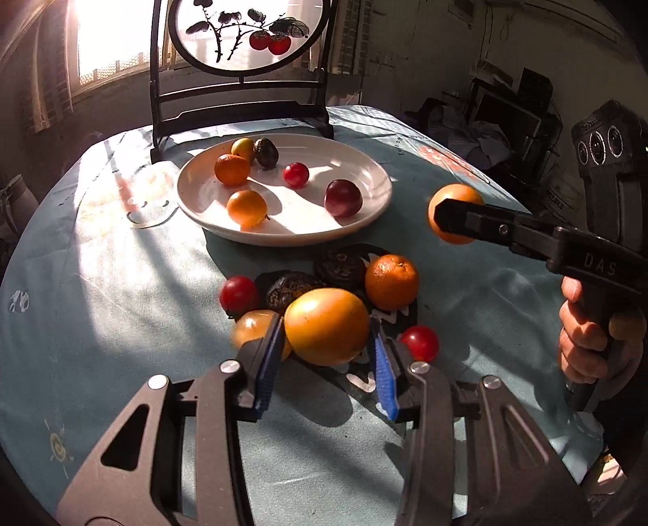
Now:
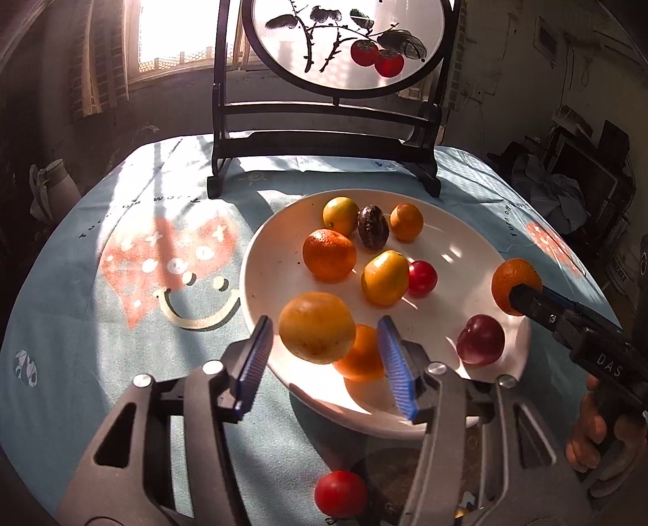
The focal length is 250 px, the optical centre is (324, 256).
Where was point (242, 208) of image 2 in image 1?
[176, 162]
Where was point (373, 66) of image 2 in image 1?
[267, 48]
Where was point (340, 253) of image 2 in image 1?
[237, 164]
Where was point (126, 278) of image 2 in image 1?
[98, 215]
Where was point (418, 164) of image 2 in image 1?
[315, 118]
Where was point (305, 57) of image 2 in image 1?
[215, 51]
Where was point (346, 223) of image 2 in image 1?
[247, 152]
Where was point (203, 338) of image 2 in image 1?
[152, 230]
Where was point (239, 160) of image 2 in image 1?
[172, 138]
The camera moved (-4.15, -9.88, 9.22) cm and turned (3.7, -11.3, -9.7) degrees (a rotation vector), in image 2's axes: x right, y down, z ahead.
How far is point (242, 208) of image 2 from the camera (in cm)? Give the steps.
Match in image 1: (176, 162)
Lens distortion: too large to triangulate
Depth by eye ≈ 26.6 cm
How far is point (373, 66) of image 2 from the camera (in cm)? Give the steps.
Match in image 1: (267, 48)
Lens distortion: too large to triangulate
Depth by eye ≈ 27.4 cm
